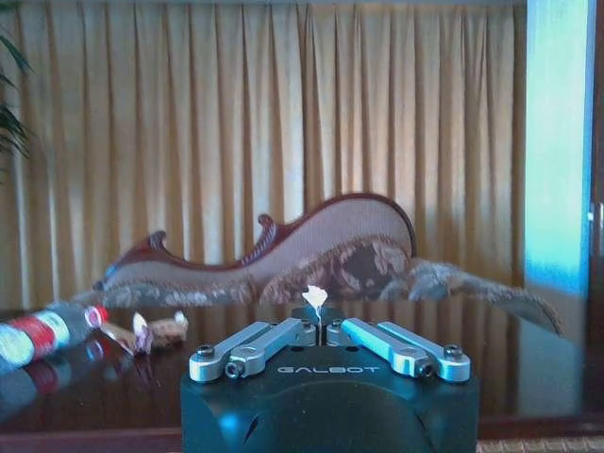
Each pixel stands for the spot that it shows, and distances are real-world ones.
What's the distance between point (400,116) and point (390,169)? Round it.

0.4 m

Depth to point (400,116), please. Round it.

2.5 m

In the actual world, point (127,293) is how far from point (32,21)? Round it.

2.0 m

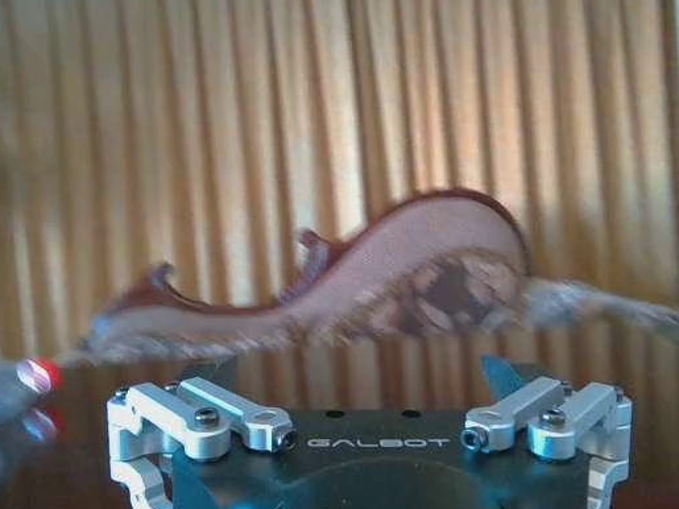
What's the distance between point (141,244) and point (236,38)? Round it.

1.1 m

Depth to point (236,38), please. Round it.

2.4 m

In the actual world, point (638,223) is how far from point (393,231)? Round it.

1.4 m

